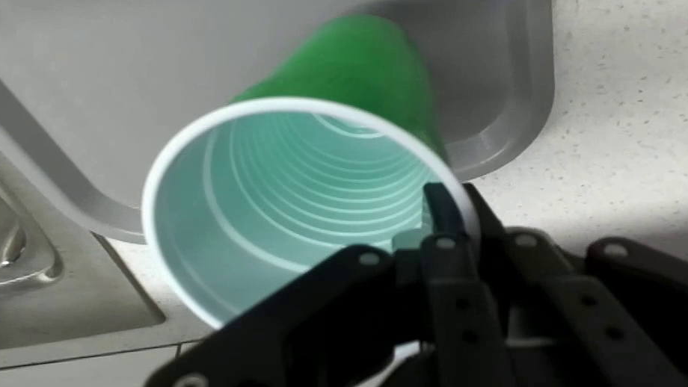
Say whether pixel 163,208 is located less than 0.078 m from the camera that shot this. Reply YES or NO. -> NO.
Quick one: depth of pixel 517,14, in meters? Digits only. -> 0.262
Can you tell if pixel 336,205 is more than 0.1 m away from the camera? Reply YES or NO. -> YES.
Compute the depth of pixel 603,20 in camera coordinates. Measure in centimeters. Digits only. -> 27.8
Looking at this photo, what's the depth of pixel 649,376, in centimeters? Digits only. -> 7.9
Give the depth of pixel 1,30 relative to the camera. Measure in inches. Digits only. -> 10.8
